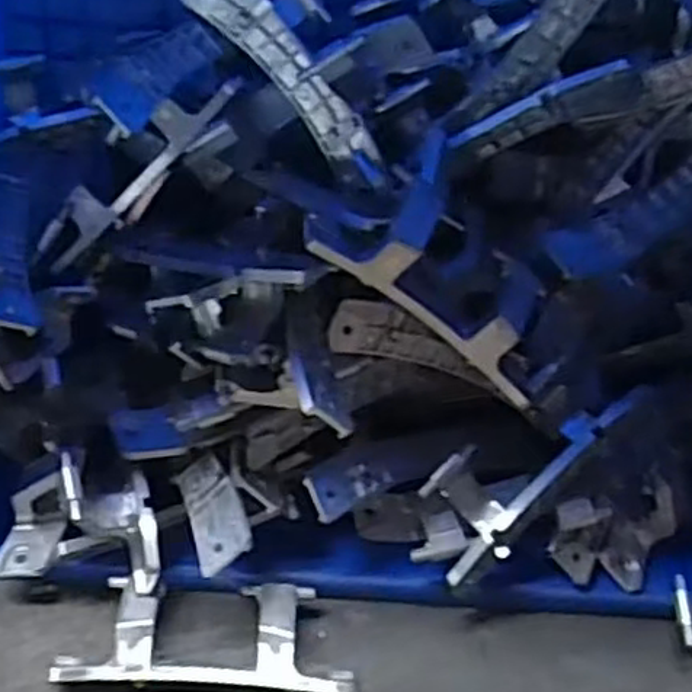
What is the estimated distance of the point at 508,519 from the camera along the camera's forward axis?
0.495m

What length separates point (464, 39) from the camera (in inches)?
21.66

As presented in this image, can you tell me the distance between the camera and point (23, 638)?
0.489 meters

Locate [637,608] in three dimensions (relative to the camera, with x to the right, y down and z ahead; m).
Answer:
(0.162, 0.146, 0.525)

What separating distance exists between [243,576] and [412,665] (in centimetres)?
10.3

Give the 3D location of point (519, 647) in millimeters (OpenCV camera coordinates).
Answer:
(96, 168, 521)

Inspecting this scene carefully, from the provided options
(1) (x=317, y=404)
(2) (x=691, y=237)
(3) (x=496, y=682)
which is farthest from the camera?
(2) (x=691, y=237)

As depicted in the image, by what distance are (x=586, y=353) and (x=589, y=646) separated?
163 millimetres

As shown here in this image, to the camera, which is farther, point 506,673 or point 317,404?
point 506,673

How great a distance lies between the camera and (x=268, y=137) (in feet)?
1.709

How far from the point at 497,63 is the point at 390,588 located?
29.3cm

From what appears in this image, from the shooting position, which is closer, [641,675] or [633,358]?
[641,675]

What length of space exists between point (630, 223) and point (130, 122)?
0.270m

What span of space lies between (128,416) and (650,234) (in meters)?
0.305

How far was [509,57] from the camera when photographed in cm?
49.7

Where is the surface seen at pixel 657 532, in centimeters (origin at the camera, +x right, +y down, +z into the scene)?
(17.8, 10.7, 54.0)

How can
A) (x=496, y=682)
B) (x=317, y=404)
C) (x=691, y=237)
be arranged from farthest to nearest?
(x=691, y=237) → (x=496, y=682) → (x=317, y=404)

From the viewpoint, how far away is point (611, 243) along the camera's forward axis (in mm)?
502

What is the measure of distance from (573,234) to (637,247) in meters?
0.043

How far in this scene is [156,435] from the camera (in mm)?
483

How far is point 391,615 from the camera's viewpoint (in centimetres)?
52.8

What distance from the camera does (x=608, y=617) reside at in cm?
53.4
